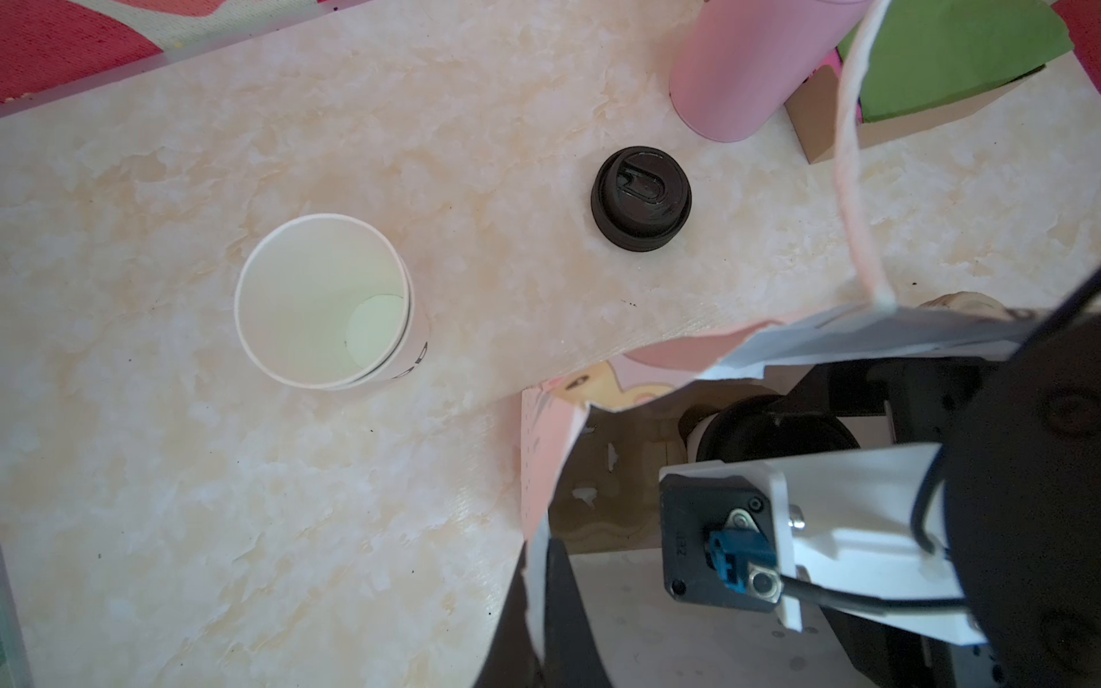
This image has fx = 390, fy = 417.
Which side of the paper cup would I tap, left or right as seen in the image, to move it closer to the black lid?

left

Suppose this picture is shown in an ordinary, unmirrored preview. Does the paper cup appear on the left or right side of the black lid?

left

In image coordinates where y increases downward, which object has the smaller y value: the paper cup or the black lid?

the black lid

